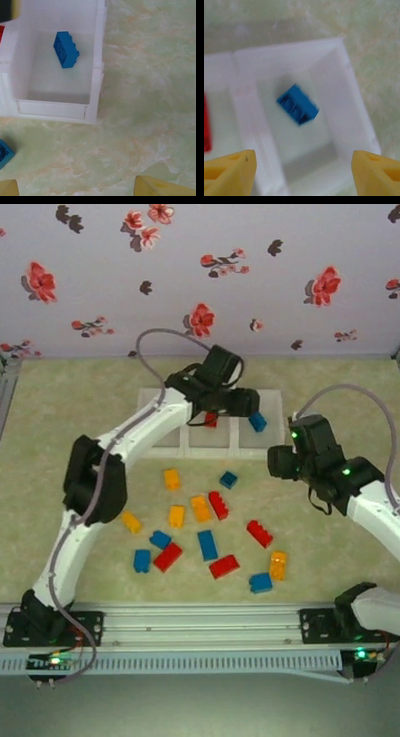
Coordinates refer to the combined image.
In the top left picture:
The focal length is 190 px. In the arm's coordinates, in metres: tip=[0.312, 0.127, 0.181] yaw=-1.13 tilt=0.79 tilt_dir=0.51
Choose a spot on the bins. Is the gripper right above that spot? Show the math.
Bins: at (52, 109)
Where the gripper would land: (85, 183)
Error right in the image ~ -0.039 m
Error up in the image ~ 0.093 m
Image right, in the arm's axes = (cos(yaw), sin(yaw)) = (cos(-1.13), sin(-1.13)) = (0.427, -0.904)
Image up, in the arm's axes = (-sin(yaw), cos(yaw)) = (0.904, 0.427)
Move = error right * image right + error up * image up = -0.039 * (0.427, -0.904) + 0.093 * (0.904, 0.427) = (0.067, 0.075) m
Target = tip + move = (0.312, 0.127) + (0.067, 0.075) = (0.379, 0.202) m
Length of the move = sqrt(0.067**2 + 0.075**2) = 0.101 m
Lined up (within 0.02 m)? 0.101 >= 0.02, so no
